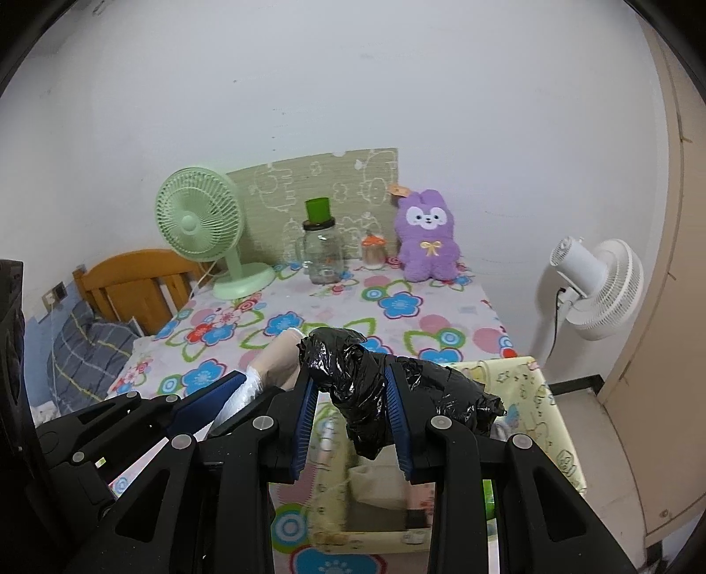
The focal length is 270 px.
Query: Which has the lower depth value, point <179, 156> or the yellow bin at <547, 398>?
Result: The yellow bin at <547, 398>, I think.
Query: which one is more distant the black bag at <366, 393> or point <336, 126>
Result: It would be point <336, 126>.
Query: Let me know the depth of point <462, 301>.
Result: Close to 489 millimetres.
Query: What's the depth of point <486, 209> in this frame?
Result: The camera is 613 millimetres from point <486, 209>.
Query: Please tell me the depth of point <445, 215> as seen from the camera.
Result: 560 millimetres from the camera.
Query: I need to know if point <355, 246> is closer than 1600 millimetres to the camera.
Result: Yes
